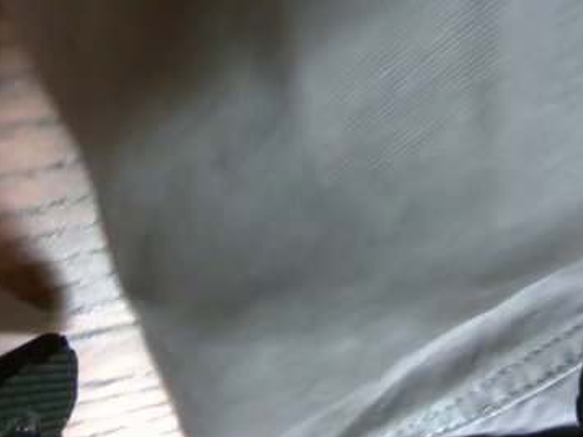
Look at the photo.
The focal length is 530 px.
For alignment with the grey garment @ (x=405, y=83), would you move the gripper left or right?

Right

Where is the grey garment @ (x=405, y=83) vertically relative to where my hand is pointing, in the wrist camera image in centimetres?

4.3 cm up

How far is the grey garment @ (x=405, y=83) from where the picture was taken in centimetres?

About 10.4 cm

